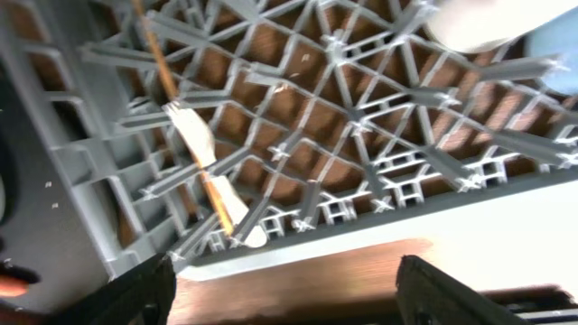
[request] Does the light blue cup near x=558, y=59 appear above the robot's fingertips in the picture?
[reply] Yes
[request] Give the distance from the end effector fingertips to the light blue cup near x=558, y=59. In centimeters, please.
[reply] 18.1 centimeters
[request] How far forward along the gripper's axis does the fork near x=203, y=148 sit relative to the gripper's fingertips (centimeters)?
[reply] 17.3 centimeters
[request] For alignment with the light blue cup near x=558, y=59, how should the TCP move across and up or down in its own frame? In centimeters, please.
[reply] Right by 14.5 centimeters and up by 5.7 centimeters
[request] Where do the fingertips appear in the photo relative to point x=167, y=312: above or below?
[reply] Above
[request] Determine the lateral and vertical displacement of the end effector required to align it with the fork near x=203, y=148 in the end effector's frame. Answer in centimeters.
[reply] Left by 7.6 centimeters and down by 2.7 centimeters
